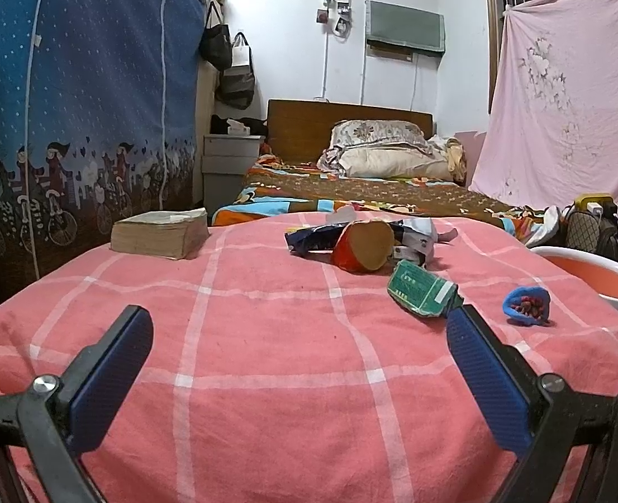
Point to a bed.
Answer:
(375,187)

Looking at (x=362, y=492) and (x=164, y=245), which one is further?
(x=164, y=245)

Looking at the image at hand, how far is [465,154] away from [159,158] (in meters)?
2.02

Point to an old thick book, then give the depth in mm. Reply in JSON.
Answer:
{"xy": [160, 234], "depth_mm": 335}

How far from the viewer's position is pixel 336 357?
0.19m

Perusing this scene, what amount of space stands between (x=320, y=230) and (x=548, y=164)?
1630 millimetres

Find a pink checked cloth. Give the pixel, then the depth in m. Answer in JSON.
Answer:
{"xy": [280, 360], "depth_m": 0.189}

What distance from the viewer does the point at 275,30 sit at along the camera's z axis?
2410 mm

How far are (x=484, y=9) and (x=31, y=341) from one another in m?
2.71

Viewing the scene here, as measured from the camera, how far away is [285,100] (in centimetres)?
253.9

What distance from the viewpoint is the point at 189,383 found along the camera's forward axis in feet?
0.55

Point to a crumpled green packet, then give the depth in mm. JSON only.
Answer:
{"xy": [421, 288], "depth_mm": 241}

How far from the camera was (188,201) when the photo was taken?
1.85 metres

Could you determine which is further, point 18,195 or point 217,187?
point 217,187

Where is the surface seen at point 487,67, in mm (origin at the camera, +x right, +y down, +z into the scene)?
(1224, -1188, 1845)

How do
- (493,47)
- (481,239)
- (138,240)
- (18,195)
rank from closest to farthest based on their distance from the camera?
1. (138,240)
2. (481,239)
3. (18,195)
4. (493,47)

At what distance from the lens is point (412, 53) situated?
8.331 feet

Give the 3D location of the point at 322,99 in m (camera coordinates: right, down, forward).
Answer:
(0.120, -1.235, 2.630)

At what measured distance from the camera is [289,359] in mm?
191

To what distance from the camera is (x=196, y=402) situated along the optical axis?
16.0 cm

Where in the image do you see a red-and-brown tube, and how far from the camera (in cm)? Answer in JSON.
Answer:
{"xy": [362, 245], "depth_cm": 29.9}

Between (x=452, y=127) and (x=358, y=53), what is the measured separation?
3.288 feet
